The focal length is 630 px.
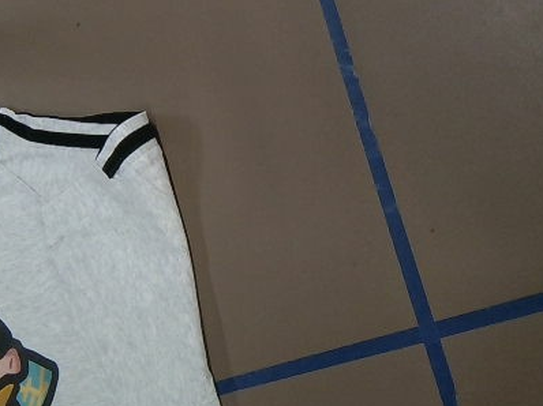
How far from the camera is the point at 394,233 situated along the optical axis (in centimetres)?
39.4

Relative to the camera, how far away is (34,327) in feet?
1.718

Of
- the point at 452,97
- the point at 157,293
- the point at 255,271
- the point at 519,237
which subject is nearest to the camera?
the point at 519,237

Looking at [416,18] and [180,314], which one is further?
[180,314]

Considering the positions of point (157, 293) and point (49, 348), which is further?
point (49, 348)

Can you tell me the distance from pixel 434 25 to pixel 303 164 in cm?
12.3

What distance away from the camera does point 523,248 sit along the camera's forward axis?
14.14 inches

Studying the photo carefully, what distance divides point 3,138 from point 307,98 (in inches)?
11.52

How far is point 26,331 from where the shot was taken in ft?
1.731

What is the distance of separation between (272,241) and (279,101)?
9.9 centimetres

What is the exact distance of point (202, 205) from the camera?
464 millimetres

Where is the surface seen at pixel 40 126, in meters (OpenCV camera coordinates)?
(-0.197, -0.066, 0.540)

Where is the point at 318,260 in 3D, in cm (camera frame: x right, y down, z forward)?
(3.1, 3.8, 41.6)

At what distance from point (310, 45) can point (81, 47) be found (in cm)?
21.6

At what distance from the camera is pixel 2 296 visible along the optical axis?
0.546m

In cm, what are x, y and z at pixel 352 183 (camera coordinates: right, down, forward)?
(5.3, -1.3, 41.1)

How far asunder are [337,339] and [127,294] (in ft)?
0.560

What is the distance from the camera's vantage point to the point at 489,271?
0.366 metres

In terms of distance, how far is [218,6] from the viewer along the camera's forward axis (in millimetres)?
478

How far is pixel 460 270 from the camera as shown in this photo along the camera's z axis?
0.374 metres

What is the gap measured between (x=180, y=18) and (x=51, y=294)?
0.247 m

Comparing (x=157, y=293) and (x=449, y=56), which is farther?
(x=157, y=293)

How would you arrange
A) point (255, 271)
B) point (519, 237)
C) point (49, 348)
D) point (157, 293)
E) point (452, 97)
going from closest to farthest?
point (519, 237) < point (452, 97) < point (255, 271) < point (157, 293) < point (49, 348)
